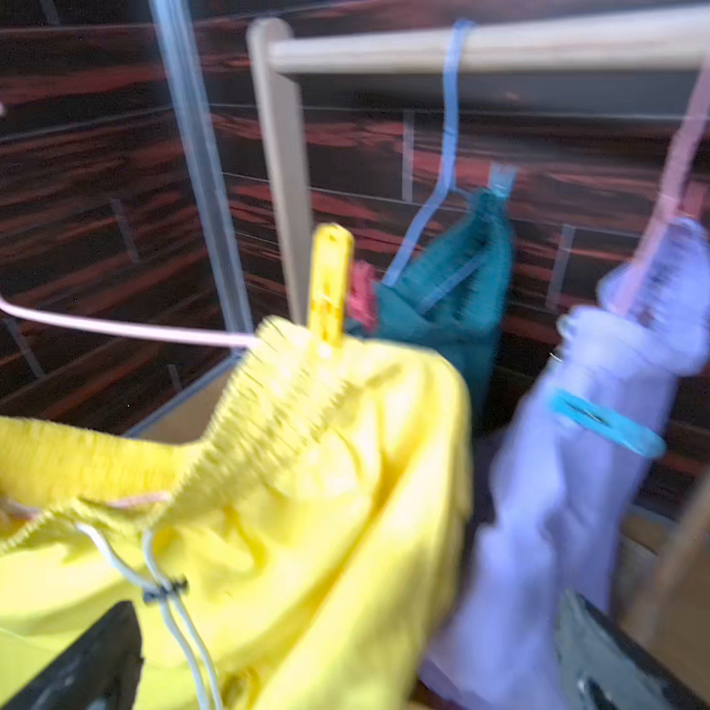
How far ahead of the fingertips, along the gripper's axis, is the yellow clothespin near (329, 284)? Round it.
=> ~5 in
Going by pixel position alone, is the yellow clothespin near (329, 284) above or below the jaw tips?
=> above
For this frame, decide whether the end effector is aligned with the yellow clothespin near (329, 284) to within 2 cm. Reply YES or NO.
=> NO
